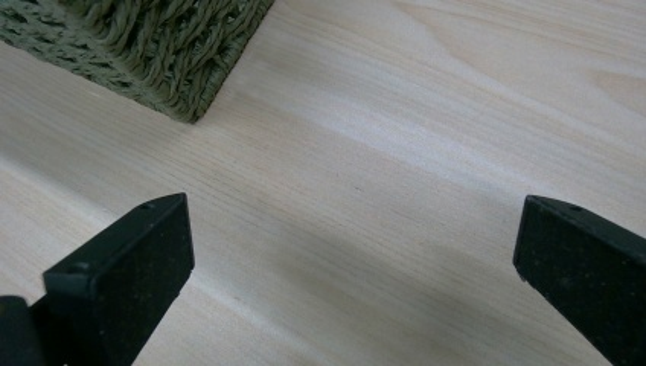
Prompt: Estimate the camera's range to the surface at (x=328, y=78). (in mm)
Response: 146 mm

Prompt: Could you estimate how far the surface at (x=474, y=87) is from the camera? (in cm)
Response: 13.7 cm

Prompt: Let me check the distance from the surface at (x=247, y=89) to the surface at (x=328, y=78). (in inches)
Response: 1.5 in

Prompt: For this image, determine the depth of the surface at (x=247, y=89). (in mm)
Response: 150 mm

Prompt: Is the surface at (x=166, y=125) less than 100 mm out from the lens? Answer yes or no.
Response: no

